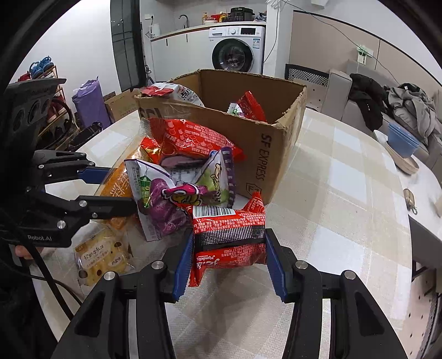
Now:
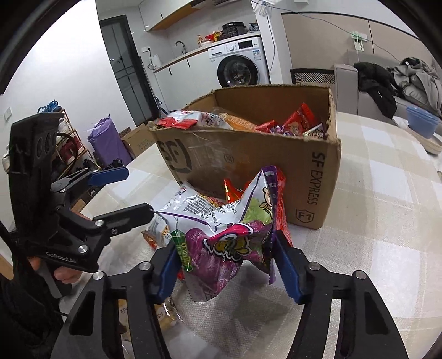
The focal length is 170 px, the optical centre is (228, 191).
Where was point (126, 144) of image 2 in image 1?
[108, 108]
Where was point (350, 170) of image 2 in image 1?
[309, 161]
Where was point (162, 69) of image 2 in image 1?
[160, 39]
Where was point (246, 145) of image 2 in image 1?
[210, 121]
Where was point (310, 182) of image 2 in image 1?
[258, 159]
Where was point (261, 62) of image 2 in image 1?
[259, 51]
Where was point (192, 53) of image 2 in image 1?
[193, 28]
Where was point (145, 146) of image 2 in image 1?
[126, 112]
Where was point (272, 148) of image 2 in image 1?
[230, 126]
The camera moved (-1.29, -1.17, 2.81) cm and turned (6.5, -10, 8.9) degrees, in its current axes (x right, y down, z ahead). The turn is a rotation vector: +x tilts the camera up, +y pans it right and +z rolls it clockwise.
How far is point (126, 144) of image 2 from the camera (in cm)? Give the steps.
In image 1: (108, 108)
Lens distortion: too large to triangulate
Depth by eye ≈ 133.1 cm
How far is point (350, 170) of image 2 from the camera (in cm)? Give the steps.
In image 1: (309, 161)
Lens distortion: too large to triangulate
Depth by eye ≈ 20.3 cm
